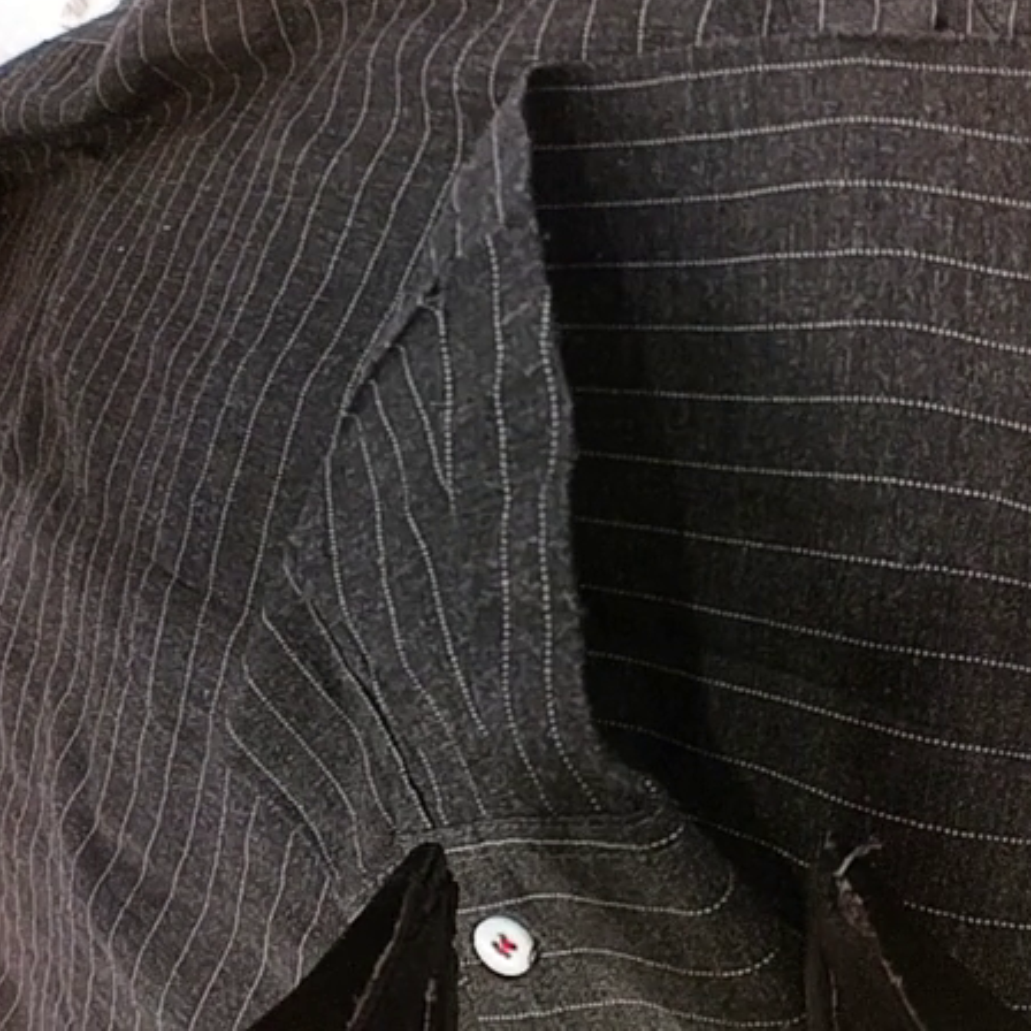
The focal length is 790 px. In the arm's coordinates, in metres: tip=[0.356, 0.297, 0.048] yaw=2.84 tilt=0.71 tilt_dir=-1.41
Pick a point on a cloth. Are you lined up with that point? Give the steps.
Cloth: pixel (611, 431)
Going straight down, the gripper lands at: (651, 858)
Gap right in the picture ≈ -0.013 m
Gap up in the picture ≈ 0.066 m
Picture right, in the arm's axes = (cos(yaw), sin(yaw)) = (cos(2.84), sin(2.84)) = (-0.955, 0.297)
Picture up, in the arm's axes = (-sin(yaw), cos(yaw)) = (-0.297, -0.955)
Move = gap right × picture right + gap up × picture up = -0.013 × (-0.955, 0.297) + 0.066 × (-0.297, -0.955) = (-0.007, -0.067) m
Goal = tip + move = (0.356, 0.297) + (-0.007, -0.067) = (0.349, 0.230) m
Distance to move = √((-0.007)² + (-0.067)²) = 0.067 m
Lined up (within 0.02 m)? 0.067 ≥ 0.02, so no
